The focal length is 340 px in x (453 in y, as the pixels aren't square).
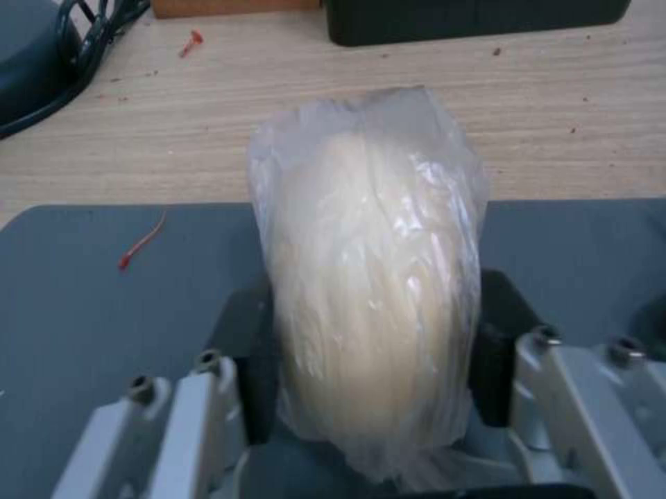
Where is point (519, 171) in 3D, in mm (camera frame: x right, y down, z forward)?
(108, -36, 193)

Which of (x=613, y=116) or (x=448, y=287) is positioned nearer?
(x=448, y=287)

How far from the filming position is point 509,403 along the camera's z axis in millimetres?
94

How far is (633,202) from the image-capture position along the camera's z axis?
17.6 centimetres

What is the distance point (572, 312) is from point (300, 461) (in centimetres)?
12.3

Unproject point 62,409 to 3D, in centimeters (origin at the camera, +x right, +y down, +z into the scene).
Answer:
(-10.7, 4.6, 13.4)

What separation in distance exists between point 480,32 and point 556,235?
177 mm

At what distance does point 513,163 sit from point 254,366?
176 mm

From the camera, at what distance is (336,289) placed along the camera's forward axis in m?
0.10

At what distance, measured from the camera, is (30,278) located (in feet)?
0.56

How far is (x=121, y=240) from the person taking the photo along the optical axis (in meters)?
0.18

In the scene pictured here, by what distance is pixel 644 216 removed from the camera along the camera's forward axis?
170 millimetres

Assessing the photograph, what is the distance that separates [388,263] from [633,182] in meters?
0.18

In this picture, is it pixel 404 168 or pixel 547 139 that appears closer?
pixel 404 168

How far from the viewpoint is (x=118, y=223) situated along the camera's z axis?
7.37 inches

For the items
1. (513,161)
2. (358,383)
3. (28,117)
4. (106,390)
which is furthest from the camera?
(28,117)

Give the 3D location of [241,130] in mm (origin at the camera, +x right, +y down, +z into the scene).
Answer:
(-61, -63, 230)

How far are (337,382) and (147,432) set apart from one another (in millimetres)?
48

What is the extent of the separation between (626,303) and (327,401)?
0.453 feet

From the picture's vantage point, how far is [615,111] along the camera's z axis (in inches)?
8.59

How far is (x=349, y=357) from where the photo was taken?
95 mm

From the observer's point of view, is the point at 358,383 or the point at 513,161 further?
the point at 513,161

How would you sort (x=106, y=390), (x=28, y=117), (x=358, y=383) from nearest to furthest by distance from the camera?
(x=358, y=383) → (x=106, y=390) → (x=28, y=117)
